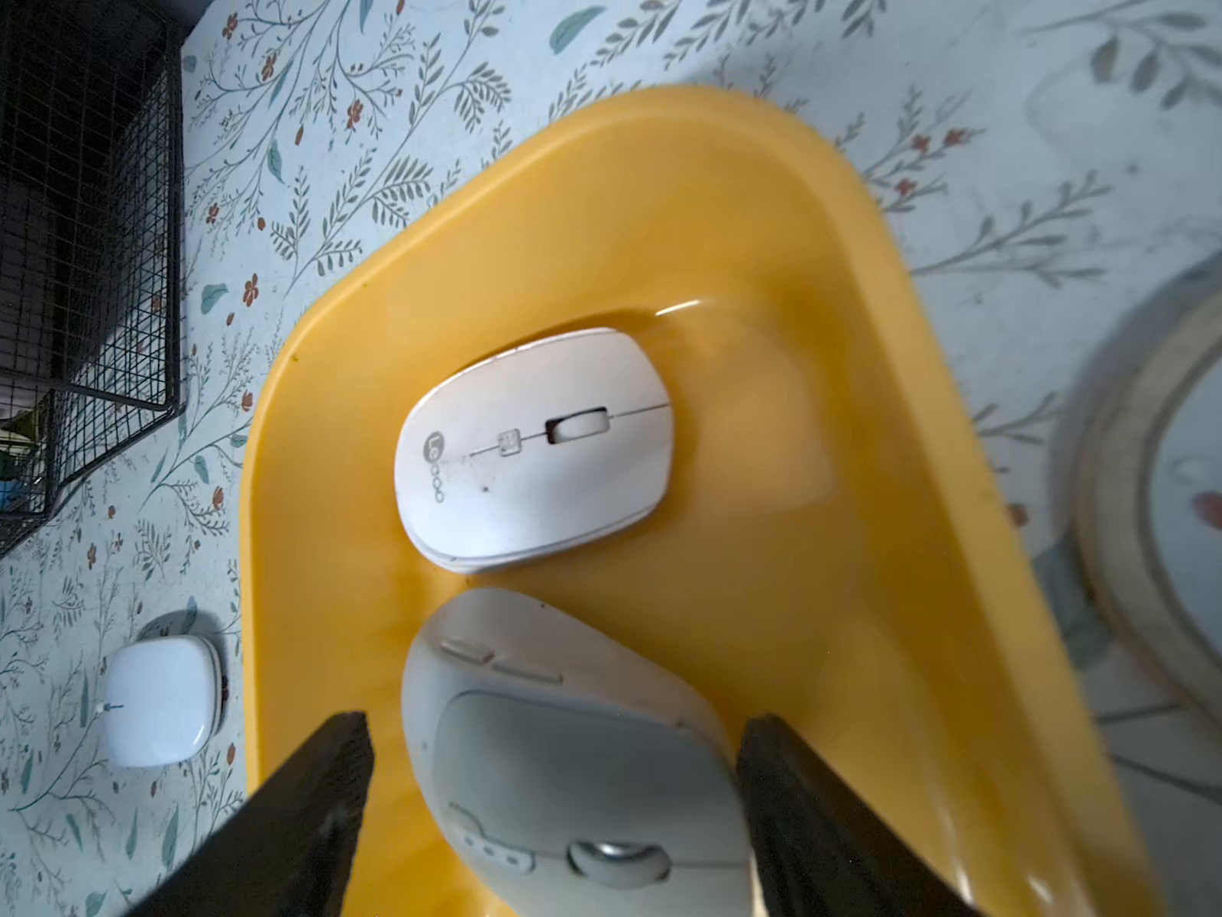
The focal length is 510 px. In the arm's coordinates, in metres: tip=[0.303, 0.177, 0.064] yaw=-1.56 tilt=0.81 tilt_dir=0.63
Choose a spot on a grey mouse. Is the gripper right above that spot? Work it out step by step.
Grey mouse: at (562, 778)
Where the gripper would land: (581, 729)
Offset right in the image ≈ -0.003 m
Offset up in the image ≈ -0.008 m
Image right, in the arm's axes = (cos(yaw), sin(yaw)) = (cos(-1.56), sin(-1.56)) = (0.011, -1.000)
Image up, in the arm's axes = (-sin(yaw), cos(yaw)) = (1.000, 0.011)
Move = offset right * image right + offset up * image up = -0.003 * (0.011, -1.000) + (-0.008) * (1.000, 0.011) = (-0.008, 0.003) m
New position = tip + move = (0.303, 0.177) + (-0.008, 0.003) = (0.295, 0.180) m
Length of the move = sqrt((-0.008)^2 + 0.003^2) = 0.009 m
Lined up (within 0.02 m)? 0.009 < 0.02, so yes
